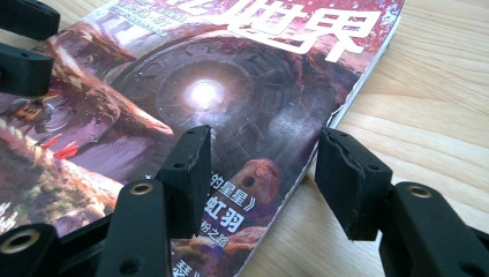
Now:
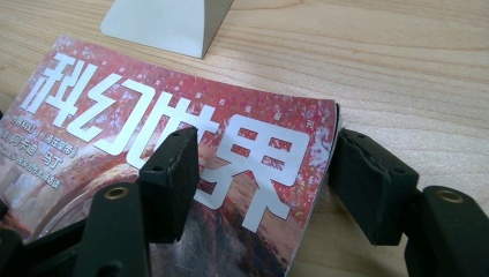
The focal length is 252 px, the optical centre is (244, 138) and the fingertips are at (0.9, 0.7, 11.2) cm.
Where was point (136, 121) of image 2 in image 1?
[237, 10]
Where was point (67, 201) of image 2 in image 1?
[172, 44]
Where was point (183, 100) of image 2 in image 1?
[278, 2]
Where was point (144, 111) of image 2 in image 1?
[245, 5]
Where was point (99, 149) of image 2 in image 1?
[205, 20]
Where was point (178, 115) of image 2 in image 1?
[272, 9]
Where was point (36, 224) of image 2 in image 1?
[142, 54]
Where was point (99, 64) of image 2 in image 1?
out of view
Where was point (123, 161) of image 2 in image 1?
[225, 28]
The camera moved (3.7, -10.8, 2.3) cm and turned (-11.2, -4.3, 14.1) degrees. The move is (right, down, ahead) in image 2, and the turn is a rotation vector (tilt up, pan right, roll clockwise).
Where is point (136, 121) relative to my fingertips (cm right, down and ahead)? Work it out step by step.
Same point in image 1: (237, 10)
Lens distortion: small
Corrected for the turn = (237, 10) rotated by (11.2, 4.3, -14.1) degrees = (215, -54)
Disparity in y = -54 - 121 = -175 px
Pixels from centre = -54 - 138 = -192 px
Depth = (focal length * move down - pixels from centre * move ahead) / disparity = (252 * (-10.8) - (-192) * 2.3) / (-175) = (-2721.6 - (-441.6)) / (-175) = -2280 / (-175) = 13.0 cm
Right of the camera = (x - centre x) * depth / focal length = (136 - 244) * 13.0 / 252 = -5.6 cm
Down from the camera = (y - centre y) * depth / focal length = (121 - 138) * 13.0 / 252 = -0.9 cm
Offset = (right, down, depth) - fingertips = (-5.6, -0.9, 13.0) - (0.9, 0.7, 11.2) = (-6.5, -1.6, 1.8) cm
Between the fingers? no
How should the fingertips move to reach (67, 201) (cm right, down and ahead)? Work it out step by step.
Same point in image 1: (172, 44)
Lens distortion: small
Corrected for the turn = (172, 44) rotated by (11.2, 4.3, -14.1) degrees = (158, 7)
Disparity in y = 7 - 201 = -194 px
Pixels from centre = 7 - 138 = -131 px
Depth = (focal length * move down - pixels from centre * move ahead) / disparity = (252 * (-10.8) - (-131) * 2.3) / (-194) = (-2721.6 - (-301.3)) / (-194) = -2420.3 / (-194) = 12.5 cm
Right of the camera = (x - centre x) * depth / focal length = (67 - 244) * 12.5 / 252 = -8.8 cm
Down from the camera = (y - centre y) * depth / focal length = (201 - 138) * 12.5 / 252 = 3.1 cm
Offset = (right, down, depth) - fingertips = (-8.8, 3.1, 12.5) - (0.9, 0.7, 11.2) = (-9.7, 2.4, 1.3) cm
Between the fingers? no
